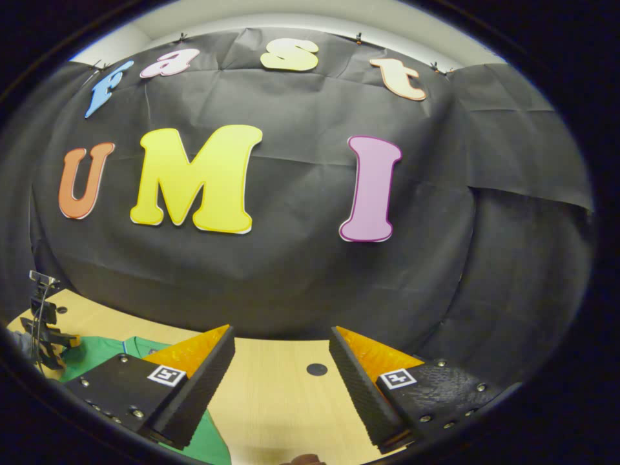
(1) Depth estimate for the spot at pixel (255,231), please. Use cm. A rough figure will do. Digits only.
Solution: 48
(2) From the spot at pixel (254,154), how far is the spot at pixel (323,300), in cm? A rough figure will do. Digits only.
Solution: 47
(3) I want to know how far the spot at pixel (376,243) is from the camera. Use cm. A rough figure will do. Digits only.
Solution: 53
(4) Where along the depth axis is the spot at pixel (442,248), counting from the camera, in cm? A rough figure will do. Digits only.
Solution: 57
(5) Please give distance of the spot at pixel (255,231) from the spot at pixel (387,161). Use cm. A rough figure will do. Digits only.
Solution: 40
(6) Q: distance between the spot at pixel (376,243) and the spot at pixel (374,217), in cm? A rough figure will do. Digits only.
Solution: 8
